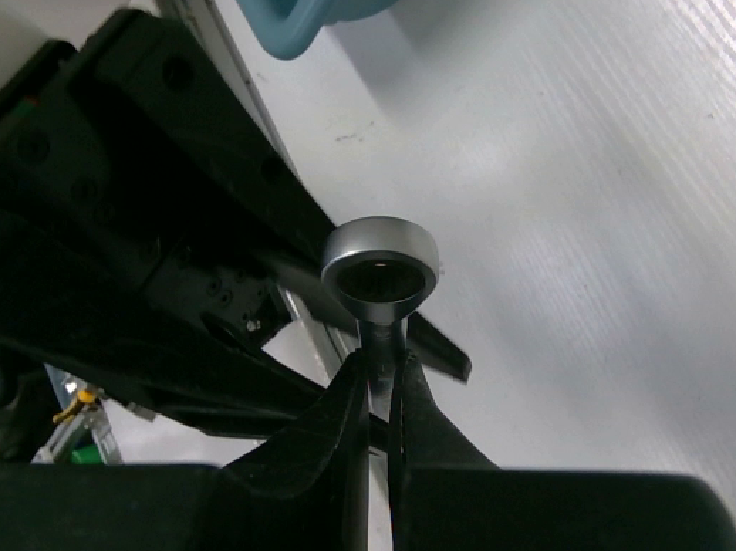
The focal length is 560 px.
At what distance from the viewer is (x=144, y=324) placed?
0.429ft

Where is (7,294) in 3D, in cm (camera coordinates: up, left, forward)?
(-0.4, 7.1, 11.5)

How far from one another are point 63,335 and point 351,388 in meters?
0.062

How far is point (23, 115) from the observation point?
12.2 centimetres

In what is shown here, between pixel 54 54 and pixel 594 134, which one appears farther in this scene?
pixel 594 134

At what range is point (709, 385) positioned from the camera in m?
0.265

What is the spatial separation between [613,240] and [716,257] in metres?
0.052

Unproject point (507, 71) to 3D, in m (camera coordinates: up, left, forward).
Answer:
(0.119, -0.082, 0.325)

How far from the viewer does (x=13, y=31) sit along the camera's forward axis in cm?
12.9

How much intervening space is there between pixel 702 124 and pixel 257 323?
38.0 cm

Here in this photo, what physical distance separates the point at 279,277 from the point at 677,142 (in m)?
0.207

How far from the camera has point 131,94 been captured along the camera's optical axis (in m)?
0.124

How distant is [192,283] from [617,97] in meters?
0.234

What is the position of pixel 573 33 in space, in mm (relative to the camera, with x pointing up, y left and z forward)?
(130, -111, 296)

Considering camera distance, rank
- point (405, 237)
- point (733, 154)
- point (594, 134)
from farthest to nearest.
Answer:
point (594, 134)
point (733, 154)
point (405, 237)

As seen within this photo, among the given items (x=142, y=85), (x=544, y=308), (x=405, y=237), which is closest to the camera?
(x=405, y=237)

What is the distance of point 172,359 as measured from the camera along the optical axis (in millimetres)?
133

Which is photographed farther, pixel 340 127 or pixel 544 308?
pixel 340 127

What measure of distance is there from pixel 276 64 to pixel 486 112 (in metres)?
0.214

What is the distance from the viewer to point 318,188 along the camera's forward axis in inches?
17.82

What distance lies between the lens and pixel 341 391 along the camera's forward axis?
0.368 feet

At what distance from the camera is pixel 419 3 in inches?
14.30

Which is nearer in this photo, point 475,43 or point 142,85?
point 142,85
